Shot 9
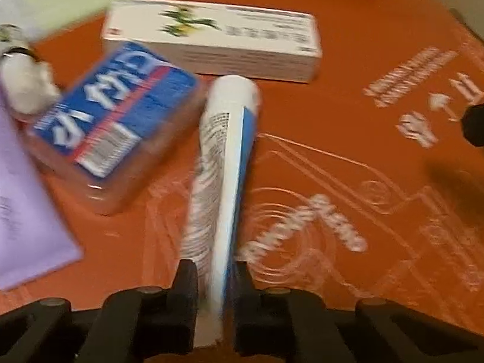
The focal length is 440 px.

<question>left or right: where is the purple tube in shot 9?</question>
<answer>left</answer>
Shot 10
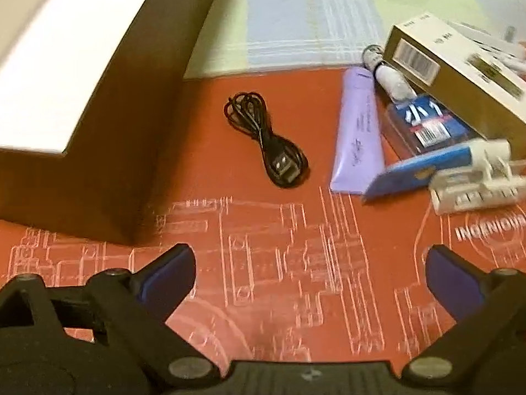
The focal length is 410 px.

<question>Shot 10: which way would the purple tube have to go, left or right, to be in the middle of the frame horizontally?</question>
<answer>left</answer>
